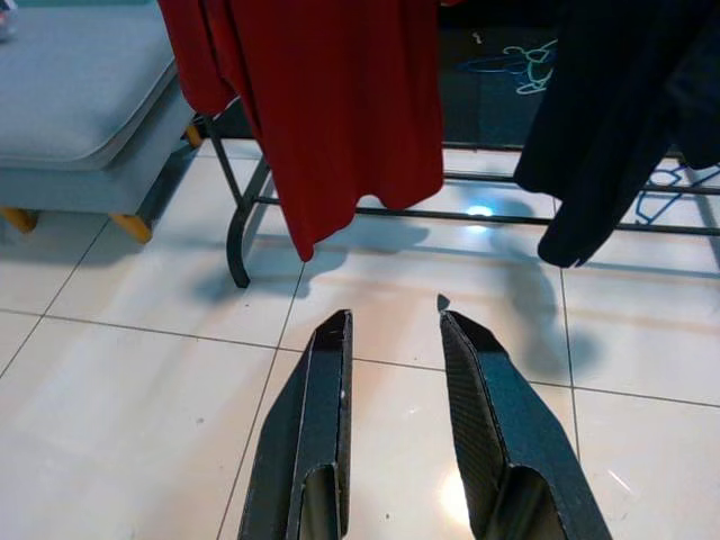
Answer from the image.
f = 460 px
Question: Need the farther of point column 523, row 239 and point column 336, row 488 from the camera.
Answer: point column 523, row 239

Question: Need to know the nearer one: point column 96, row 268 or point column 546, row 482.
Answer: point column 546, row 482

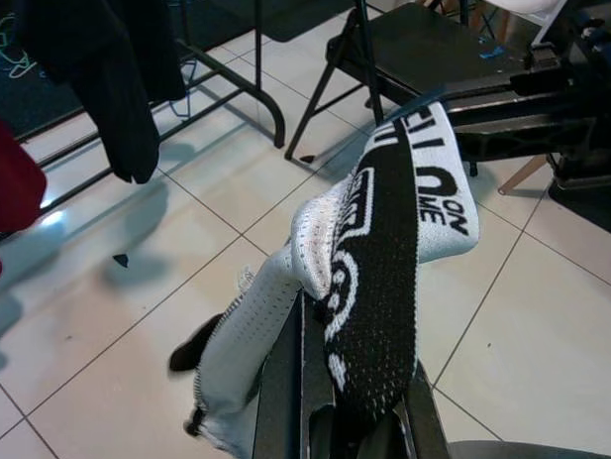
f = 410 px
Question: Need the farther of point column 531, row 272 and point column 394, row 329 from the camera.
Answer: point column 531, row 272

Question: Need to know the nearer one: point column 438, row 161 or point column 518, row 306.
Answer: point column 438, row 161

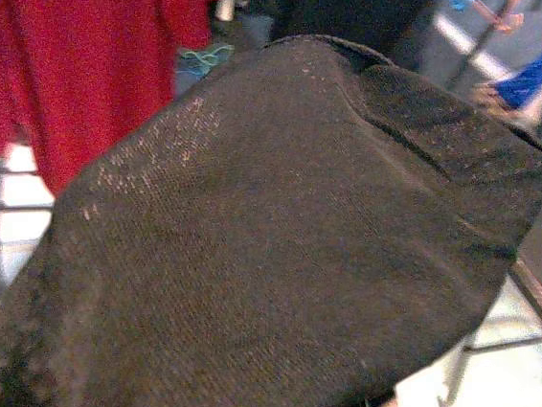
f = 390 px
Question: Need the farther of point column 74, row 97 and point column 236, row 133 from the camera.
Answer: point column 74, row 97

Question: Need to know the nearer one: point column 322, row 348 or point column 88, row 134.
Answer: point column 322, row 348

